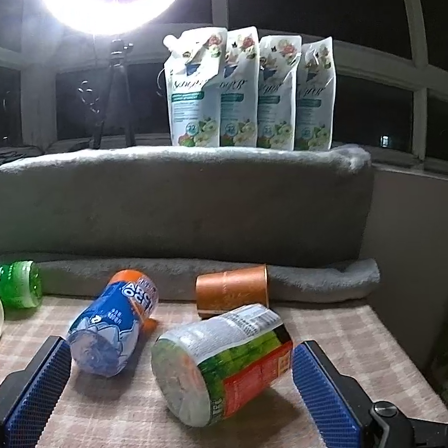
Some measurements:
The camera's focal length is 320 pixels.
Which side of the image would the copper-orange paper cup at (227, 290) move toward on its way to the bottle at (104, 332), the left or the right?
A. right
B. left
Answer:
B
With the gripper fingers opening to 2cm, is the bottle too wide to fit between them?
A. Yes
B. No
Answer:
A
